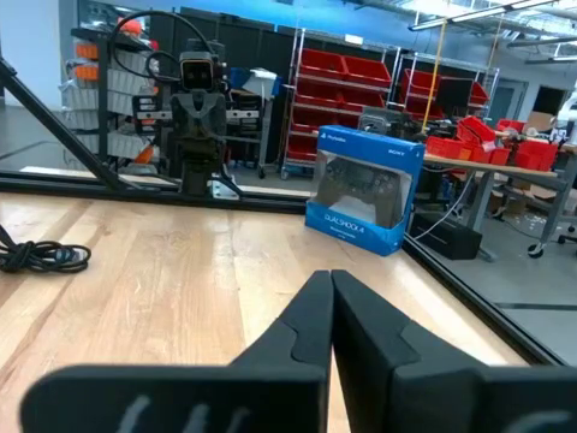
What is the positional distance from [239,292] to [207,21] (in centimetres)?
346.8

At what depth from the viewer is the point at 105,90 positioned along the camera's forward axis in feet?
7.179

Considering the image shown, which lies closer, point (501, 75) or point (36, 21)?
point (36, 21)

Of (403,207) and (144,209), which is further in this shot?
(144,209)

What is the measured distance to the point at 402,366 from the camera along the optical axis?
57 millimetres

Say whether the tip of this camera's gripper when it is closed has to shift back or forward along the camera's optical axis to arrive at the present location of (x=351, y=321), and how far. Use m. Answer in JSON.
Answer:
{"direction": "back", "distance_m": 0.030}

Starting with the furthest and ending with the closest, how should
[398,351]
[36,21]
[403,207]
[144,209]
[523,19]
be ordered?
[523,19]
[36,21]
[144,209]
[403,207]
[398,351]

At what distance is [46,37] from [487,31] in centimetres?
489.7

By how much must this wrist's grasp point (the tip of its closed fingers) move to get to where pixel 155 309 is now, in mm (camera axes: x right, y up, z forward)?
(-148, -77, 292)

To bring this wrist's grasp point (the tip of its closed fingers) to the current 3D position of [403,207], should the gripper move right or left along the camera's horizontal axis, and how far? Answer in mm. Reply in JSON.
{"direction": "right", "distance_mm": 168}

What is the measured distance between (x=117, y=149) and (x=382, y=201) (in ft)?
6.893

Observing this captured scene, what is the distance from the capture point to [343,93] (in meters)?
3.653

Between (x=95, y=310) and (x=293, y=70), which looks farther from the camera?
(x=293, y=70)

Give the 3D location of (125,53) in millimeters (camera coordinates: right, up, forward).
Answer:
(-949, 948, 2267)

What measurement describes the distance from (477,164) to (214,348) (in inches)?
92.58

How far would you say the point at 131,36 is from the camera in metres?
2.267

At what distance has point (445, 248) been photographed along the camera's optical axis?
2.518 metres

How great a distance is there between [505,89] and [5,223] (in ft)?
17.548

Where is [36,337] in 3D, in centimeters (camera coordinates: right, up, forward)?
(-21.9, -10.5, 33.7)

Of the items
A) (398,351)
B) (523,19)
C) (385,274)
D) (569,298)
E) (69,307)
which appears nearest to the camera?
(398,351)

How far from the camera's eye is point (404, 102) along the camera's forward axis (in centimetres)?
380.4

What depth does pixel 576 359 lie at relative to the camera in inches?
63.30

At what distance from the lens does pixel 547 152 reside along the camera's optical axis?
224.8 cm

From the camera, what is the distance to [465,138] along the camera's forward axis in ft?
8.244

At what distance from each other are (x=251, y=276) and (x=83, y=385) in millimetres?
466

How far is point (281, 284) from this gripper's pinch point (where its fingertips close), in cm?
38.5

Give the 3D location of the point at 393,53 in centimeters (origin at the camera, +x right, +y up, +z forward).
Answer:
(101.6, 157.4, 375.6)
